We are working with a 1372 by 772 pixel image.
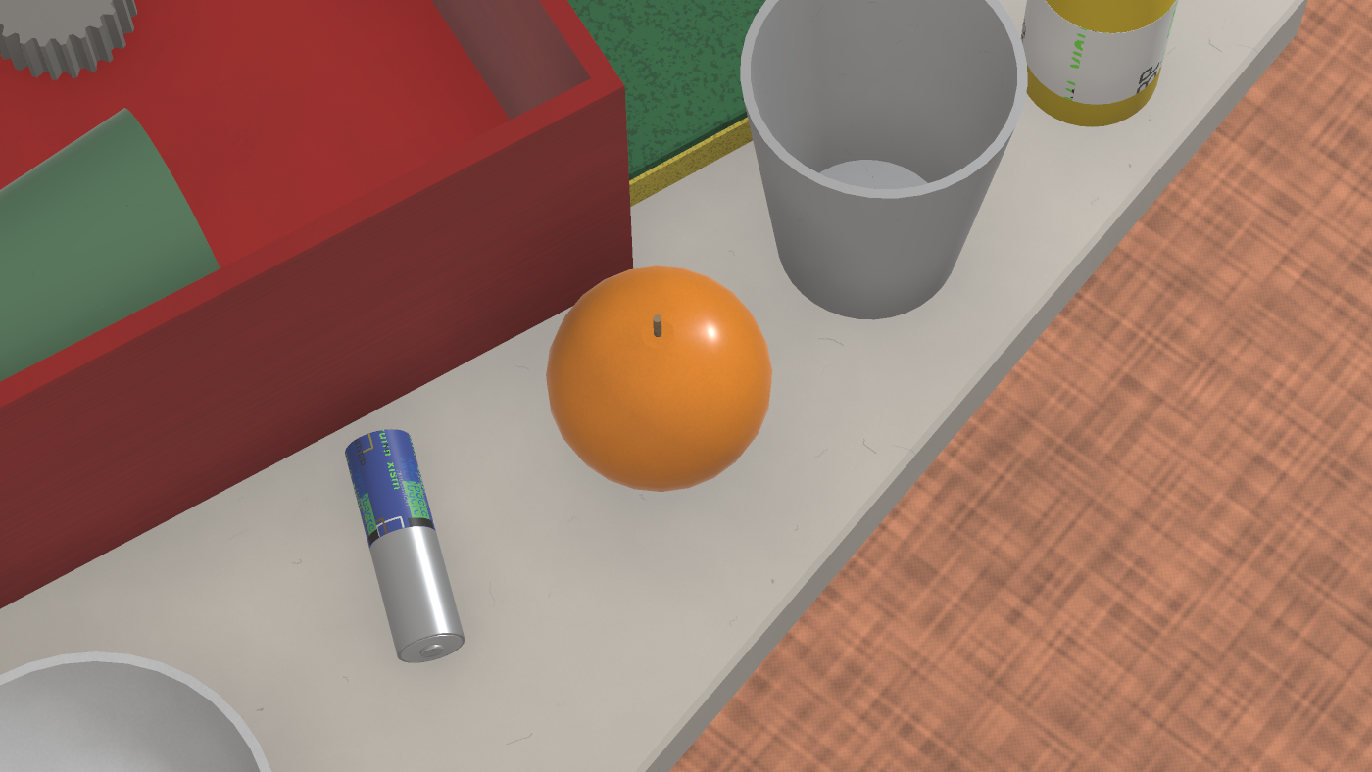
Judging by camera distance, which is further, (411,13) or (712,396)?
(411,13)

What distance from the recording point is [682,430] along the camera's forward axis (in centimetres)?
95.9

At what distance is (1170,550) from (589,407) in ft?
2.616

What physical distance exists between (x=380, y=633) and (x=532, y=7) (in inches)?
7.73

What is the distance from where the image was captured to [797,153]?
103.0 centimetres

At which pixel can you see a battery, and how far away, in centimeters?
(404,546), 97.8 centimeters

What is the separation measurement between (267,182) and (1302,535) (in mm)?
815

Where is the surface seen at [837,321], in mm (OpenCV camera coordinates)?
(48, -20, 1032)

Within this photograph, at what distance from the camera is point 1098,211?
1.048m

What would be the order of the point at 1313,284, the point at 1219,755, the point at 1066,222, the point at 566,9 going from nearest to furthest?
1. the point at 566,9
2. the point at 1066,222
3. the point at 1219,755
4. the point at 1313,284

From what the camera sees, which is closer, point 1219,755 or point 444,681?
point 444,681

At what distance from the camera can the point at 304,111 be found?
1.062 metres

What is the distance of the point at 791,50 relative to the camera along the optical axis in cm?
98.4

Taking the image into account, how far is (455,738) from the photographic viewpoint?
0.974 meters

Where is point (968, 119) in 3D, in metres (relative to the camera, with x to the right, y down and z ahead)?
(0.088, -0.083, 1.002)

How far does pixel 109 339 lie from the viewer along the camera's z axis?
89.7cm

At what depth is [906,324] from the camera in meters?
1.031

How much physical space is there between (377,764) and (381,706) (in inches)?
0.72
